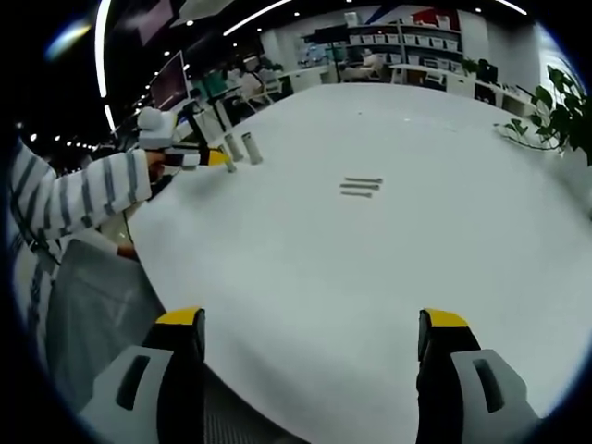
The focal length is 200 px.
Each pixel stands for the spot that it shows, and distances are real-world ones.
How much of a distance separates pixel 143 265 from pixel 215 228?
0.169 metres

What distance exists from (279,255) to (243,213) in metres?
0.102

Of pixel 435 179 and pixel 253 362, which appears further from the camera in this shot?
pixel 435 179

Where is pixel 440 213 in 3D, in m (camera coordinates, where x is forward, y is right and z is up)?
(0.192, 0.159, 0.015)

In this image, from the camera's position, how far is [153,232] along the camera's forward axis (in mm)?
315

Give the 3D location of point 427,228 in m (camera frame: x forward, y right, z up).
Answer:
(0.184, 0.133, -0.003)

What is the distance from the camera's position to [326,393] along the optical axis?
0.356 feet

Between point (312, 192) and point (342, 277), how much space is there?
5.18 inches

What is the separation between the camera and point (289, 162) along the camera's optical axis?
33.9 cm

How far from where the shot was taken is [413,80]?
10.139ft

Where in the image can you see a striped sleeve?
[66,200]

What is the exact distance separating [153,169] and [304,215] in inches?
11.19

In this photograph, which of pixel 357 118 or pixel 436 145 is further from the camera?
pixel 357 118

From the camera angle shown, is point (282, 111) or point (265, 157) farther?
point (282, 111)

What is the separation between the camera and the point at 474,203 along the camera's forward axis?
18.5 centimetres

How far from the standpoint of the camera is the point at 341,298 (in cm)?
16.2

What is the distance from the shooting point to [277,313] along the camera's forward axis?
165mm

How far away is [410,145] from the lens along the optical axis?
29.8cm
